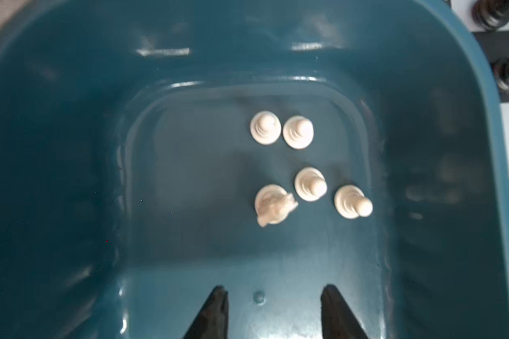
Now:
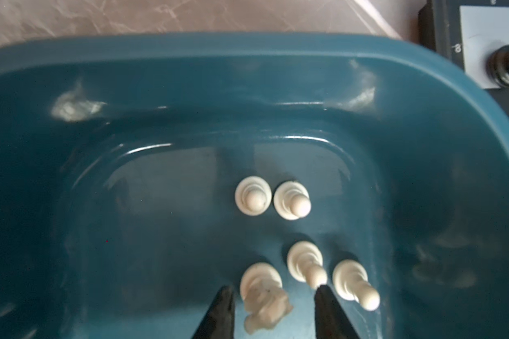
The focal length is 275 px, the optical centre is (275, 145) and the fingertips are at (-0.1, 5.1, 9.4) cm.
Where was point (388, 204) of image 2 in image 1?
[382, 135]
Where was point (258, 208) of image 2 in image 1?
[270, 137]
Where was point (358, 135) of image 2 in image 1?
[354, 74]
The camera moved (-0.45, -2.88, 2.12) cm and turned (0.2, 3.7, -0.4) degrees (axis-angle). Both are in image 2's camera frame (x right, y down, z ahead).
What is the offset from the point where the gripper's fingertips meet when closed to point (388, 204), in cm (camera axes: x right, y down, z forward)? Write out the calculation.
Same point in image 1: (382, 135)
Lens distortion: small
Corrected for the turn = (382, 135) rotated by (-0.2, -3.7, 0.4) degrees = (362, 137)
Parallax in y = 137 - 204 = -67 px
Pixels from centre = 137 - 145 = -8 px
Depth = (focal length * move down - pixels from centre * move ahead) / parallax = (275 * (-2.88) - (-8) * 2.12) / (-67) = (-792 - (-16.96)) / (-67) = -775.04 / (-67) = 11.6 cm
Right of the camera = (x - centre x) * depth / focal length = (388 - 275) * 11.6 / 275 = 4.8 cm
Down from the camera = (y - centre y) * depth / focal length = (204 - 145) * 11.6 / 275 = 2.5 cm
Offset = (right, down, depth) - fingertips = (4.8, 2.5, 11.6) - (-0.1, 5.1, 9.4) = (4.9, -2.6, 2.2) cm
Between the fingers? no
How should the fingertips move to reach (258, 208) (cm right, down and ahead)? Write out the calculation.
Same point in image 1: (270, 137)
Lens distortion: small
Corrected for the turn = (270, 137) rotated by (-0.2, -3.7, 0.4) degrees = (252, 138)
Parallax in y = 138 - 208 = -70 px
Pixels from centre = 138 - 145 = -7 px
Depth = (focal length * move down - pixels from centre * move ahead) / parallax = (275 * (-2.88) - (-7) * 2.12) / (-70) = (-792 - (-14.84)) / (-70) = -777.16 / (-70) = 11.1 cm
Right of the camera = (x - centre x) * depth / focal length = (258 - 275) * 11.1 / 275 = -0.7 cm
Down from the camera = (y - centre y) * depth / focal length = (208 - 145) * 11.1 / 275 = 2.5 cm
Offset = (right, down, depth) - fingertips = (-0.7, 2.5, 11.1) - (-0.1, 5.1, 9.4) = (-0.6, -2.6, 1.7) cm
Between the fingers? no
